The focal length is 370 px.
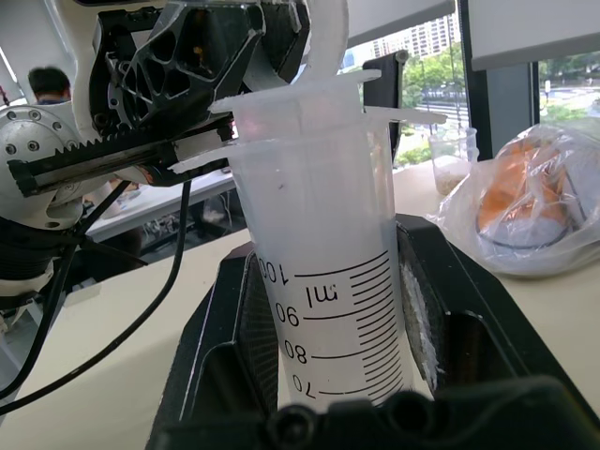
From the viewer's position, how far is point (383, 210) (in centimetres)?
7.7

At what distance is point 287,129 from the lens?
6.9cm

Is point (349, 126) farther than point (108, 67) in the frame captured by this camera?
No

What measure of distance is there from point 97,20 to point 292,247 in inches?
4.27

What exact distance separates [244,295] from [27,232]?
0.20 m

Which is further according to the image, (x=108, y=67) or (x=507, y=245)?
(x=507, y=245)

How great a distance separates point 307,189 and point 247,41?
0.120 feet

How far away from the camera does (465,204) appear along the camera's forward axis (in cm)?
38.0

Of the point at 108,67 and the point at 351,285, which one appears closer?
the point at 351,285

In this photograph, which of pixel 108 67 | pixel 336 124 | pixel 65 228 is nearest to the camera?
pixel 336 124

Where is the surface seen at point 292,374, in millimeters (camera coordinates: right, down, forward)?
(-1, 35, 88)

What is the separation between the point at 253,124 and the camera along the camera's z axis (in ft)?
0.23

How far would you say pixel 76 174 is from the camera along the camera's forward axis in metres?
0.11

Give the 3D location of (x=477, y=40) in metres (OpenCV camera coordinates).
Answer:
(0.372, -0.375, 0.749)

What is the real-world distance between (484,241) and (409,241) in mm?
291

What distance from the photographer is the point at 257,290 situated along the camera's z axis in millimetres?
80

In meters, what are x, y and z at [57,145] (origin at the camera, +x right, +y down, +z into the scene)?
(-0.122, -0.041, 0.190)

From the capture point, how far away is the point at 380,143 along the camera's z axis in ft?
0.24

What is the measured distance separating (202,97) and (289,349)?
6.4 centimetres

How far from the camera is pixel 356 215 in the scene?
7.3cm

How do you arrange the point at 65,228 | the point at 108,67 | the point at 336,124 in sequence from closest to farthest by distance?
1. the point at 336,124
2. the point at 108,67
3. the point at 65,228

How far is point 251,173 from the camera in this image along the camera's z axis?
0.07 meters
